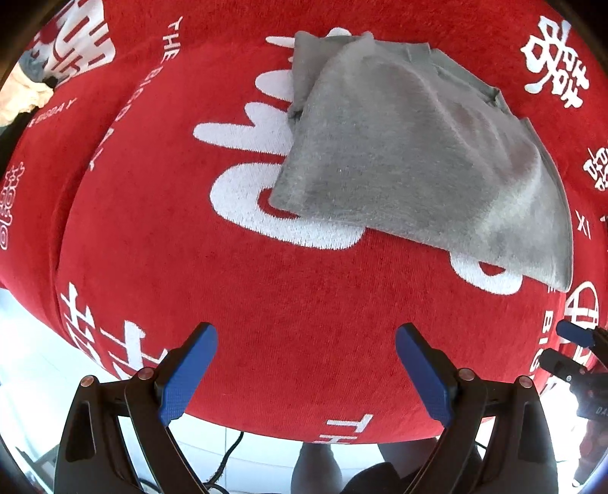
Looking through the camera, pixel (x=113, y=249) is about 7.2 in away.
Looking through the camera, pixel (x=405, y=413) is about 7.0 in away.
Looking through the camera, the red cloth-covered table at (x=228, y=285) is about 7.1 in away.
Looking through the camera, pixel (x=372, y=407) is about 7.0 in away.
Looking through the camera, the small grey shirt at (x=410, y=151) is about 7.2 in away.
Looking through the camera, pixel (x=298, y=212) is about 7.0 in away.
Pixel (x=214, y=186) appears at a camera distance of 7.6 in.
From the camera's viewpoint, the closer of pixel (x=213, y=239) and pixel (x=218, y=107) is pixel (x=213, y=239).
